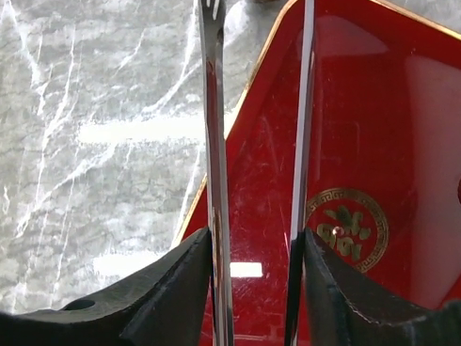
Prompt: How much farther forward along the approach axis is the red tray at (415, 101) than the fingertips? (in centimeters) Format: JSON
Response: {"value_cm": 9.1}

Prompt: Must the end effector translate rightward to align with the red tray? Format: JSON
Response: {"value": true}

